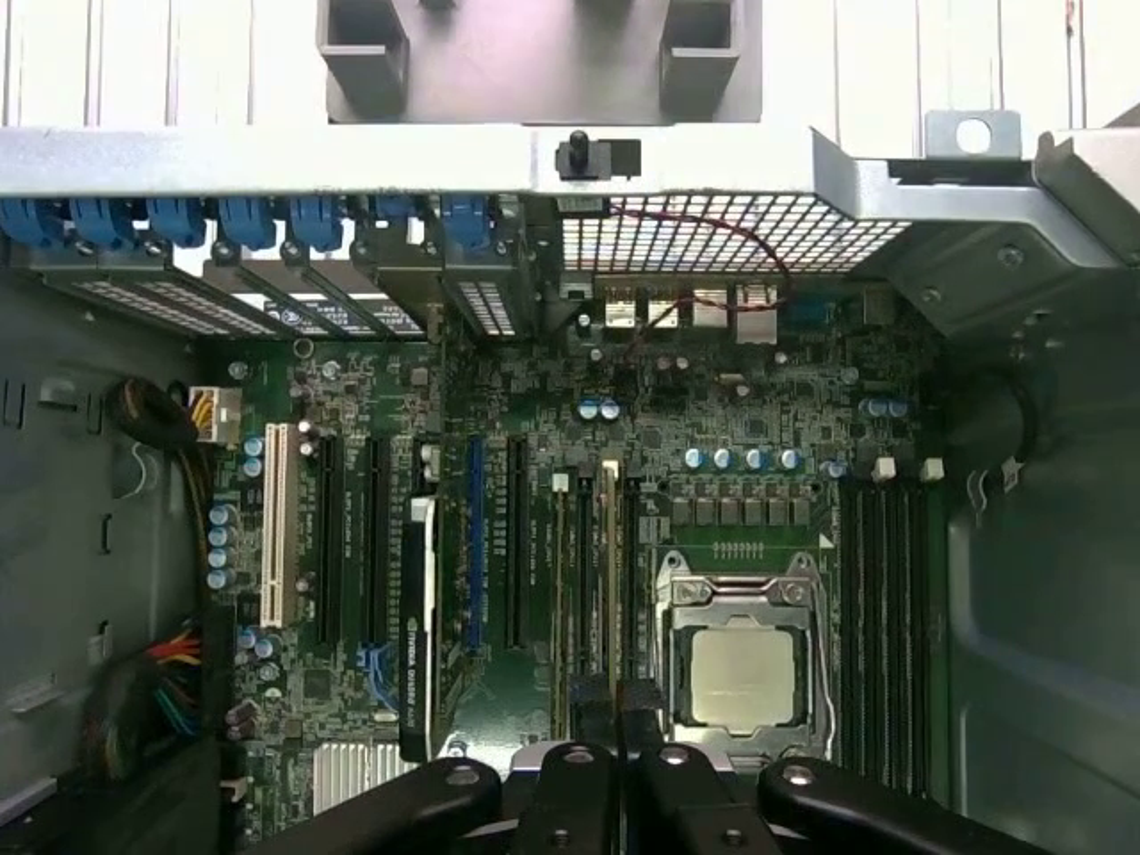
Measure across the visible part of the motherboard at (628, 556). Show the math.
Real span ~ 30.9 cm
Endpoints: (213, 589), (925, 534)
Span in pixels = sqrt((925 - 213)**2 + (589 - 534)**2) = 714 px
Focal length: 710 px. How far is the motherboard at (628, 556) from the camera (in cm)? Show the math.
Depth = focal length * real span / span in pixels = 710 * 30.9 / 714 = 30.7 cm
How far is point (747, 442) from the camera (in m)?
0.309
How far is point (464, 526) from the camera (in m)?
0.275
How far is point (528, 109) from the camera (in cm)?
33.3
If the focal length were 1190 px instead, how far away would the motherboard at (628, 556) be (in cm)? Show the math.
Depth = focal length * real span / span in pixels = 1190 * 30.9 / 714 = 51.5 cm
